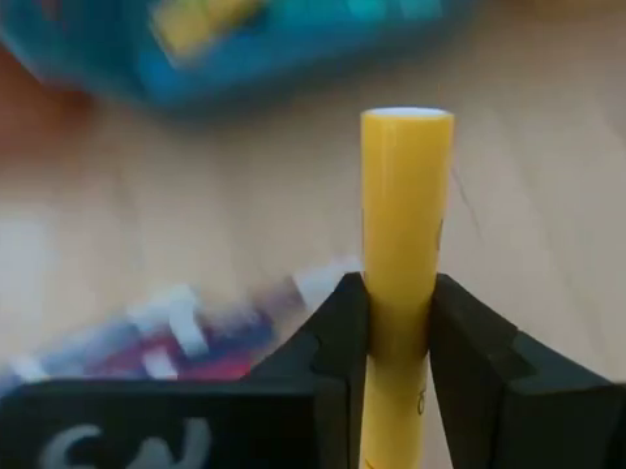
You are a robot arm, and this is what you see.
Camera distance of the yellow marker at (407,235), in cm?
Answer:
8.3 centimetres.
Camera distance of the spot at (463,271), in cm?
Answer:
19.8 centimetres.
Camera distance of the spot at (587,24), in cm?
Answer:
21.8 centimetres.
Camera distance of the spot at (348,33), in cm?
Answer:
21.3 centimetres.
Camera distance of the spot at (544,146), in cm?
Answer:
20.5 centimetres.
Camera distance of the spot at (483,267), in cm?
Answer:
19.7 centimetres.
